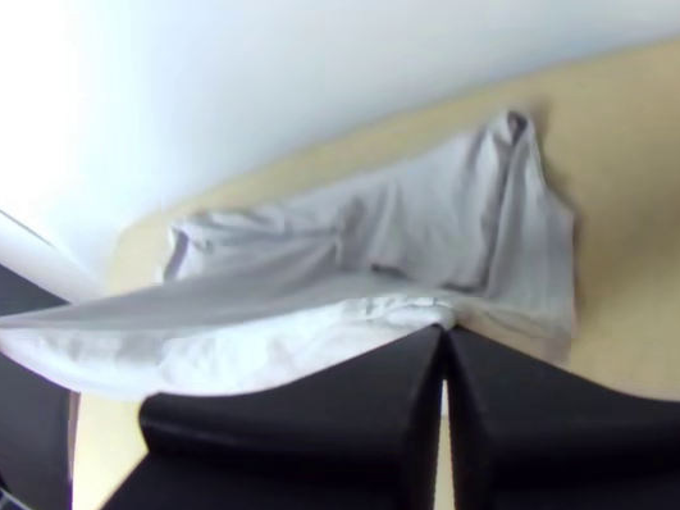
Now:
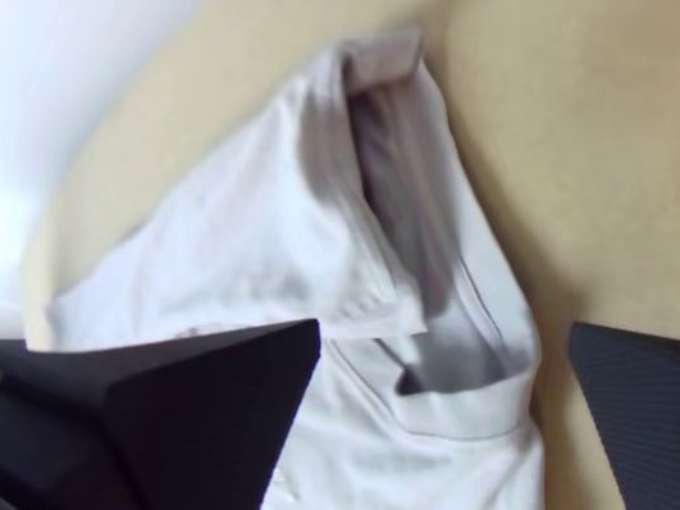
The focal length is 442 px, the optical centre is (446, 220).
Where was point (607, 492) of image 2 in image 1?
hidden
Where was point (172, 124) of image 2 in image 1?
[385, 188]
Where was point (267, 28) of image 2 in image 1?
[484, 153]
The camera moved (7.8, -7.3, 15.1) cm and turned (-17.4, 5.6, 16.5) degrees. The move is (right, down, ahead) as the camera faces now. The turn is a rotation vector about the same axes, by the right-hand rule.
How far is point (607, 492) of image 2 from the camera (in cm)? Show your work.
Match in image 1: hidden, so can't triangulate
Depth by eye ≈ 14.6 cm
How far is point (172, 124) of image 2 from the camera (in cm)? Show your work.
Match in image 1: (385, 188)
Lens distortion: too large to triangulate
Depth by eye ≈ 29.8 cm
